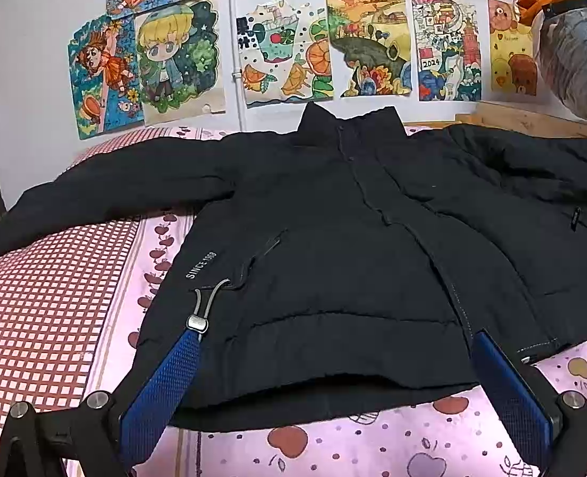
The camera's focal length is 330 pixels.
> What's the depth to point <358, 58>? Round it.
0.86 m.
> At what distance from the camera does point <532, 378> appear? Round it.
0.07 m.
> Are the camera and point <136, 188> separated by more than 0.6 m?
No.
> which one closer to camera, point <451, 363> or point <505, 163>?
Point <451, 363>.
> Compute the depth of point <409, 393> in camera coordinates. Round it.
0.15 m.
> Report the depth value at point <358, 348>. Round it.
0.16 m.
